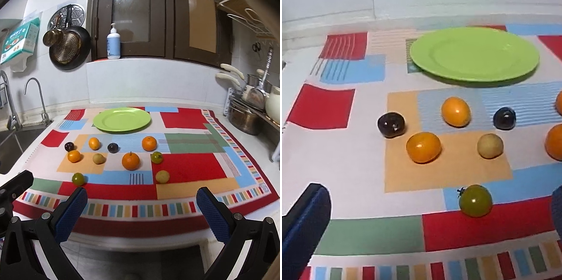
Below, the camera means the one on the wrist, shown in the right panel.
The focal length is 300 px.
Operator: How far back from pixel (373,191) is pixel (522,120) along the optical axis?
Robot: Close to 74 mm.
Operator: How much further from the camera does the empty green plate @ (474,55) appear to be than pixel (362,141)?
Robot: It's 156 mm farther away.
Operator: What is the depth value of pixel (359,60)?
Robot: About 512 mm.
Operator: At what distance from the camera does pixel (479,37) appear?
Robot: Looks like 541 mm.
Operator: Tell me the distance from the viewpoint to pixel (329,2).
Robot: Roughly 548 mm from the viewpoint.
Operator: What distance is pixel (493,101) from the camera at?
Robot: Roughly 394 mm.
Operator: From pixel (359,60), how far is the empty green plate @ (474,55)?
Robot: Roughly 206 mm in a straight line.
